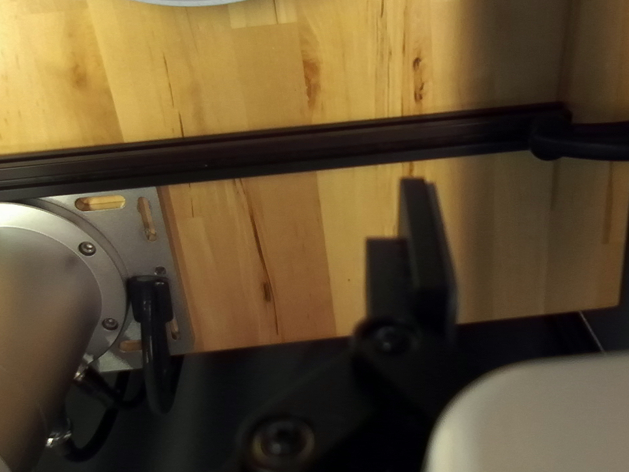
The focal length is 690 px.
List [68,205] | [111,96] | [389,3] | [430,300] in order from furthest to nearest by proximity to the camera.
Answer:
1. [68,205]
2. [111,96]
3. [389,3]
4. [430,300]

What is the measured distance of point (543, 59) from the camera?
37.4 cm

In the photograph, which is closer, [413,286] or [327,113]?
[413,286]

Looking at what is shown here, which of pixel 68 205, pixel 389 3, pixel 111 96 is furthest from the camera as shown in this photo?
pixel 68 205

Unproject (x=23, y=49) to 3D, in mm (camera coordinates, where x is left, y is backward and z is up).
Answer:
(153, -368, 98)

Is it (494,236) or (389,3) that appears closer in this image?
(389,3)

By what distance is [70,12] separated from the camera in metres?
0.359

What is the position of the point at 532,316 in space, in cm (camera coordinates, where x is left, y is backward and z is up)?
(-14.8, -46.5, -5.4)

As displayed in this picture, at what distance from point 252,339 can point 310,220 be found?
98mm

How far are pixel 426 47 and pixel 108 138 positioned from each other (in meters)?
0.184

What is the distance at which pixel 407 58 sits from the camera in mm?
373

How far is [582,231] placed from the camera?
0.431m

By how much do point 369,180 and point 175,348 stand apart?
175 mm

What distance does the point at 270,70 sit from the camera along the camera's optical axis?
0.375 m

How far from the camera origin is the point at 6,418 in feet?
1.005

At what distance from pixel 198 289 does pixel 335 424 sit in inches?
13.94

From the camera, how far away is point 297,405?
3.93 inches

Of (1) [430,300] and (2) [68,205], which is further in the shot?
(2) [68,205]

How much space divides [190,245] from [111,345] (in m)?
0.087

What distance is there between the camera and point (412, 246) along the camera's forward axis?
118 mm

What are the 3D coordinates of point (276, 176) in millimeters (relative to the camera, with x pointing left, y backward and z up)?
(21, -403, 35)

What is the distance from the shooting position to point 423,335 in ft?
0.337

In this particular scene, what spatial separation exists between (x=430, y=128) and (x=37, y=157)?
222 millimetres
